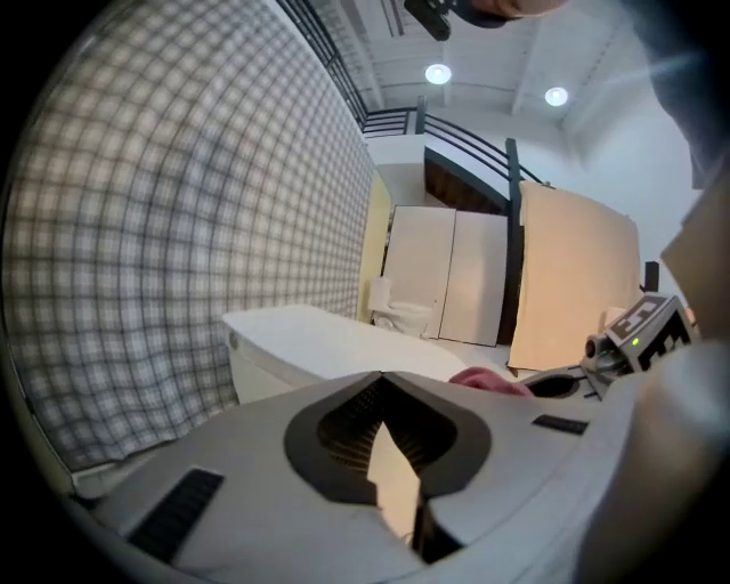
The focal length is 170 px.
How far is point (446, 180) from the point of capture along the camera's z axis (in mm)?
2485

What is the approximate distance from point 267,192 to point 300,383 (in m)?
0.68

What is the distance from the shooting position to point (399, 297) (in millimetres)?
2178

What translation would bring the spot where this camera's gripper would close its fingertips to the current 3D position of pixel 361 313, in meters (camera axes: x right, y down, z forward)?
(-0.150, 0.189, 1.651)

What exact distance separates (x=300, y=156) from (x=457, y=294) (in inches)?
80.25

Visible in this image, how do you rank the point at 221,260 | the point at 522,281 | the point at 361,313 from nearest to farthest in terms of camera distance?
the point at 221,260 < the point at 522,281 < the point at 361,313

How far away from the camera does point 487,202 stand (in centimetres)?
218.4

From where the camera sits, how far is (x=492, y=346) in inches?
72.63

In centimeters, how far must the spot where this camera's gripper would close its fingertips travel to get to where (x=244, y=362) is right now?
43.3

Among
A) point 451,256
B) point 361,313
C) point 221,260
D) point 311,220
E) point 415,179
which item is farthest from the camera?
point 415,179

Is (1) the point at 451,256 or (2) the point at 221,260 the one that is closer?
(2) the point at 221,260

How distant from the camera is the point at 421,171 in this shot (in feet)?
7.53

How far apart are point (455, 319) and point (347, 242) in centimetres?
158.1

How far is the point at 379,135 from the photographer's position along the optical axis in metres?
2.38

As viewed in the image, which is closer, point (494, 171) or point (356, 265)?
point (356, 265)

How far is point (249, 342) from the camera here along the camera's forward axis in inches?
13.14

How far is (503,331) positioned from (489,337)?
230 mm

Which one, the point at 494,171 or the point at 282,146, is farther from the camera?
the point at 494,171

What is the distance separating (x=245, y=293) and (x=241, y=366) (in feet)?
0.99

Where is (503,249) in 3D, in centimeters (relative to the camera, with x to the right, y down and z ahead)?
(163.8, -51.7, 185.9)

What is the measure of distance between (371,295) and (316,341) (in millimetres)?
1239

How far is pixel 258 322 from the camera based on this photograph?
42.7cm

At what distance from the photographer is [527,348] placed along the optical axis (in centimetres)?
116.1

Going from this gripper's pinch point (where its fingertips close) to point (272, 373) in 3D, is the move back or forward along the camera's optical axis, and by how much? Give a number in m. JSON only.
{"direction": "forward", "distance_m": 0.210}

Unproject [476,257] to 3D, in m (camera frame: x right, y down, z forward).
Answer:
(1.270, -0.409, 1.953)

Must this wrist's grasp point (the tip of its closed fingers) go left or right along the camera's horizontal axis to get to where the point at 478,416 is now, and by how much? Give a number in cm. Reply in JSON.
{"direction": "right", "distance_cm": 3.1}

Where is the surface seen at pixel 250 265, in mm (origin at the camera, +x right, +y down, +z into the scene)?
(-466, -92, 559)
